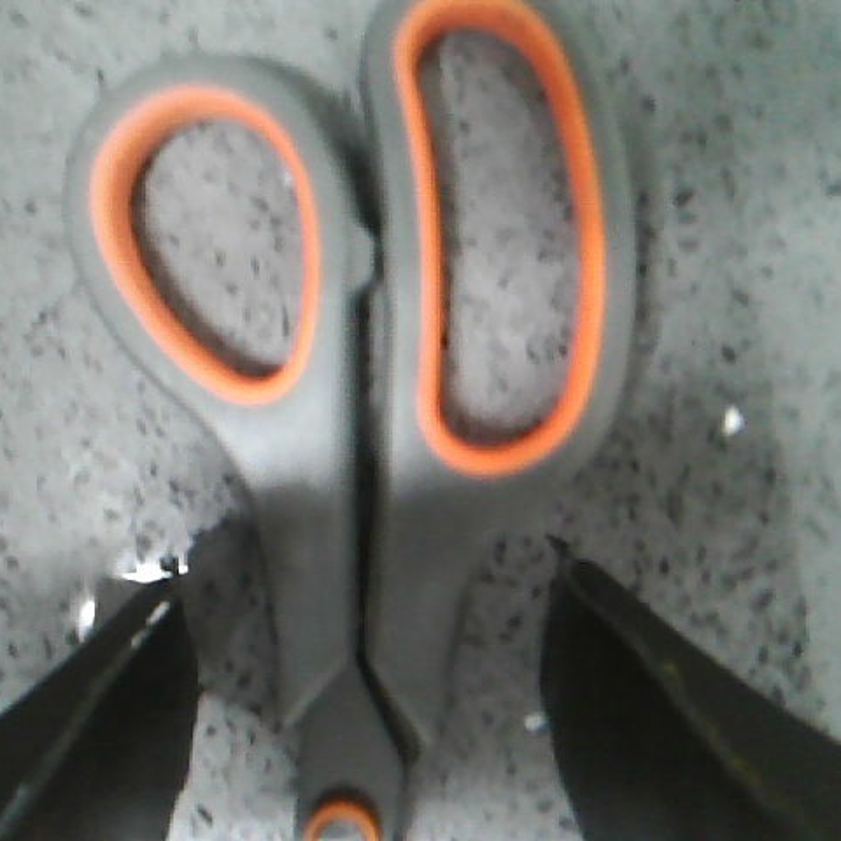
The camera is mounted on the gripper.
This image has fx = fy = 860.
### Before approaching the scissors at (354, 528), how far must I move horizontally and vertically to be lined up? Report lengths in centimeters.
Left by 0.4 centimetres and up by 1.4 centimetres

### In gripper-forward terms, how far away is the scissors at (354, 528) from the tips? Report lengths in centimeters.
~0.5 centimetres

